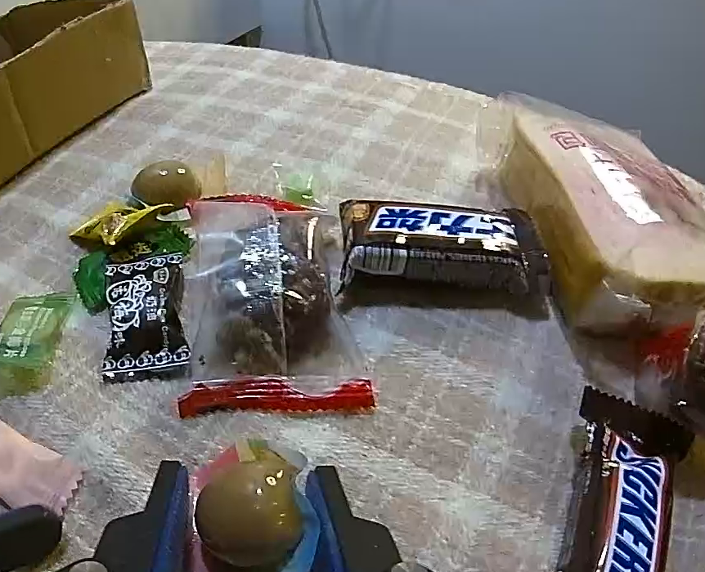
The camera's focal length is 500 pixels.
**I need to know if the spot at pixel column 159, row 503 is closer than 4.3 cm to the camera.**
No.

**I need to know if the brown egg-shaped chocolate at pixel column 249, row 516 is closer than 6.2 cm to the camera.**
No.

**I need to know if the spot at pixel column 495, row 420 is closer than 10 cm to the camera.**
No.

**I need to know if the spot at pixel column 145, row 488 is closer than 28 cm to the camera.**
Yes.

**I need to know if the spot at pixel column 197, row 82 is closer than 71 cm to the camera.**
Yes.

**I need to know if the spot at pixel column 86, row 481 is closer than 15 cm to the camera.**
Yes.

